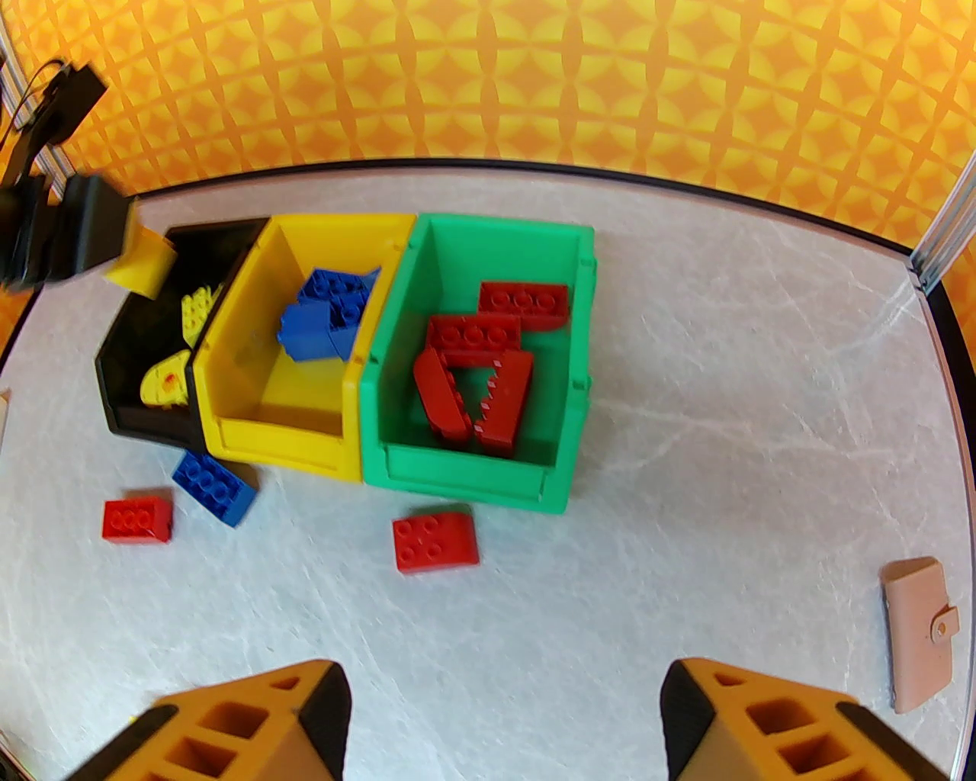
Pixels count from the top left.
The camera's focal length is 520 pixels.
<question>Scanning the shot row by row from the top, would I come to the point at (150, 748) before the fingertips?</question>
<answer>No.</answer>
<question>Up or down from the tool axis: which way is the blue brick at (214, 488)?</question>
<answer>Go down.</answer>
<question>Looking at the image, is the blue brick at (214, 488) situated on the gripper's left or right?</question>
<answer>Left, I think.</answer>
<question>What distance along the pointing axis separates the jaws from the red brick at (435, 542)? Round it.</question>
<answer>0.17 m in the pointing direction.</answer>
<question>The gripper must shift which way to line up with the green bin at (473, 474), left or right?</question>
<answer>That's left.</answer>
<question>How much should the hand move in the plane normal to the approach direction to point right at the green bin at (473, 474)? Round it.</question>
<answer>The sideways and vertical offset from the gripper's axis to the green bin at (473, 474) is 0.01 m left and 0.08 m down.</answer>
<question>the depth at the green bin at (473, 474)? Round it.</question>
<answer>Maybe 0.29 m.</answer>
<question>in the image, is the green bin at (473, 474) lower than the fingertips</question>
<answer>No.</answer>
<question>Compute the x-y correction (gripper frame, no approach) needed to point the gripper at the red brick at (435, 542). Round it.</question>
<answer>Move the gripper 0.03 m left and 0.12 m down.</answer>
